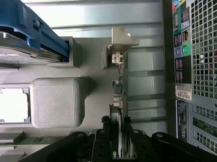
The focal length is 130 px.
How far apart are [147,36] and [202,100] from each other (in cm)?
12.2

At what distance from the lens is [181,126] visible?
20.7 centimetres

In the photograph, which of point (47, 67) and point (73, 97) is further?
point (47, 67)

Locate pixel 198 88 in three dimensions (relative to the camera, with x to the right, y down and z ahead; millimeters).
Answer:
(106, 6, 155)

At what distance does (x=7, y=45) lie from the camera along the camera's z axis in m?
0.079

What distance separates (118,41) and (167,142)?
87 mm

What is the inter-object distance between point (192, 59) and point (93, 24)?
15.1cm

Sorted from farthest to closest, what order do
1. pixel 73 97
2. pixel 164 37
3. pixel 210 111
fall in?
pixel 164 37 > pixel 210 111 > pixel 73 97

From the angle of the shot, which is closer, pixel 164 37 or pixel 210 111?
pixel 210 111

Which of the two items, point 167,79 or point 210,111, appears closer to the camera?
point 210,111

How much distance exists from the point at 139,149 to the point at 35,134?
0.193 m

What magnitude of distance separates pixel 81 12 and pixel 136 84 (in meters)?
0.145

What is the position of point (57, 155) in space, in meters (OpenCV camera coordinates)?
(-0.031, 0.045, 0.080)

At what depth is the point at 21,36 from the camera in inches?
2.95

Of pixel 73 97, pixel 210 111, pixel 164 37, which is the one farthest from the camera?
pixel 164 37

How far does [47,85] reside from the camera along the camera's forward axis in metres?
0.071

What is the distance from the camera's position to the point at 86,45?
20.9cm

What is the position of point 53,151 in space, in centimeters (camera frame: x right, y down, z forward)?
(-3.2, 4.1, 7.9)

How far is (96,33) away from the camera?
8.37 inches

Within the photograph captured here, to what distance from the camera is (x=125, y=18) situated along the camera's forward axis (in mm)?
212

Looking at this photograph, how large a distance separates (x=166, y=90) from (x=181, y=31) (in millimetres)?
87

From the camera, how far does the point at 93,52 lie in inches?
8.24

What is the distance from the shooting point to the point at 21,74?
0.677ft
